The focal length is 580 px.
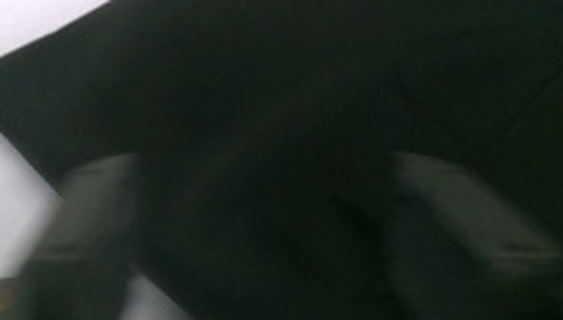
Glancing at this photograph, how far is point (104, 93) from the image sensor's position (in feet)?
0.50

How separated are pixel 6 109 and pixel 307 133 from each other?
82mm

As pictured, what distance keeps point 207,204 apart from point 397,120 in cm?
6.7

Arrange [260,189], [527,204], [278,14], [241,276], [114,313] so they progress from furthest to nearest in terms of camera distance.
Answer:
[278,14]
[527,204]
[260,189]
[241,276]
[114,313]

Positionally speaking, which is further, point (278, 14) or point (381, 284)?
point (278, 14)

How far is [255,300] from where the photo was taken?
11.9 centimetres

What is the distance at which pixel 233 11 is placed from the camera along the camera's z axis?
0.18 m

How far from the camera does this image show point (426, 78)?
0.18 meters

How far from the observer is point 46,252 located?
0.07 metres

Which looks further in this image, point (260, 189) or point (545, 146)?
point (545, 146)

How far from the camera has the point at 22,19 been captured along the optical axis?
0.17m

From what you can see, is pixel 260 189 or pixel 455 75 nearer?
pixel 260 189

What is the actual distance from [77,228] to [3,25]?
115 mm

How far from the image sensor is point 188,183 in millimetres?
138

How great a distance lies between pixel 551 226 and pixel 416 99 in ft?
0.17

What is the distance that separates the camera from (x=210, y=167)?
0.14 m

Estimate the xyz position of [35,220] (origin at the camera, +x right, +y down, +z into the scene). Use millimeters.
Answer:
(-60, 15, 133)

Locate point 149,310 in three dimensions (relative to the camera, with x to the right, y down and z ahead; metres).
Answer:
(-0.028, 0.032, 0.119)

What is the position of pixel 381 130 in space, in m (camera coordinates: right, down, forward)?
(0.028, -0.008, 0.168)

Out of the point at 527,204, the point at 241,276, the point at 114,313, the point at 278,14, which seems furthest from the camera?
the point at 278,14

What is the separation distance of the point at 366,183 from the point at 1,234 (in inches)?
3.63

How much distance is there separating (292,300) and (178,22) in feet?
0.31

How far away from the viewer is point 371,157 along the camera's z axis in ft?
0.53
